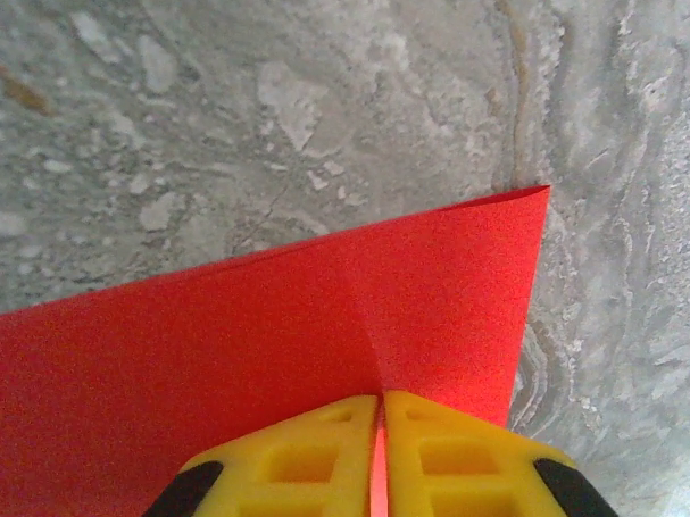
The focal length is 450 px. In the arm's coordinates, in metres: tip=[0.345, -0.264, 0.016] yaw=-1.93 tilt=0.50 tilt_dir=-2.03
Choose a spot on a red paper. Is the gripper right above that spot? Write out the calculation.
Red paper: at (132, 377)
Spot straight below the gripper: (374, 414)
Gap right in the image ≈ -0.039 m
Gap up in the image ≈ 0.028 m
Image right, in the arm's axes = (cos(yaw), sin(yaw)) = (cos(-1.93), sin(-1.93)) = (-0.352, -0.936)
Image up, in the arm's axes = (-sin(yaw), cos(yaw)) = (0.936, -0.352)
Move = gap right × image right + gap up × image up = -0.039 × (-0.352, -0.936) + 0.028 × (0.936, -0.352) = (0.040, 0.027) m
Target = tip + move = (0.345, -0.264) + (0.040, 0.027) = (0.385, -0.237) m
Distance to move = √(0.040² + 0.027²) = 0.048 m
Lined up (within 0.02 m)? 0.048 ≥ 0.02, so no
